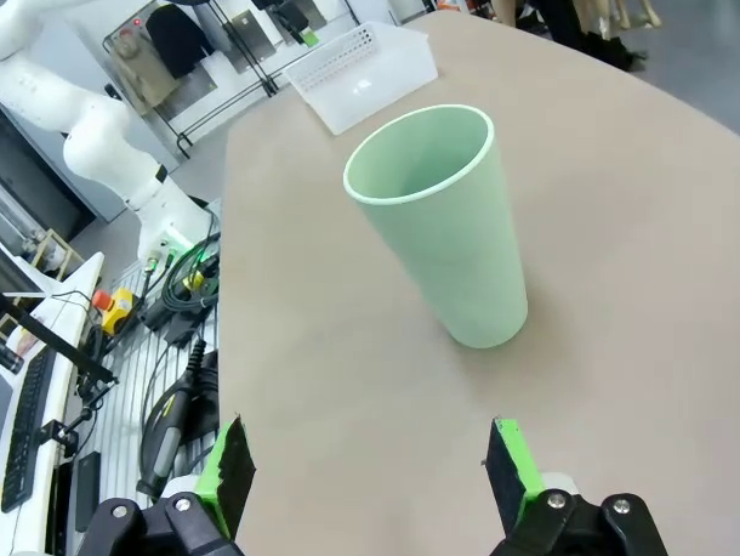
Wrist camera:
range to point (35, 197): 379.8 cm
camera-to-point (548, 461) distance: 24.3 cm
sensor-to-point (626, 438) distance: 22.8 cm
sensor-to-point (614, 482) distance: 21.5 cm
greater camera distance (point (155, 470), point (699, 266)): point (155, 470)
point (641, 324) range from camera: 26.9 cm
